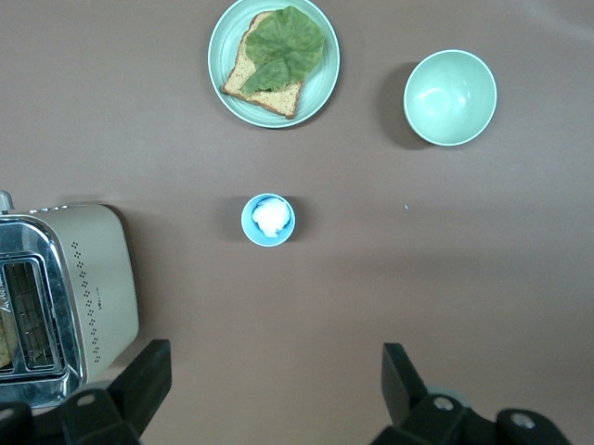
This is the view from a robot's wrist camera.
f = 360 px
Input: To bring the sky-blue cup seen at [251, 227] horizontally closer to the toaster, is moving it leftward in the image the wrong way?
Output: no
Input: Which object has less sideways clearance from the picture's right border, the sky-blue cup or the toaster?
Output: the sky-blue cup
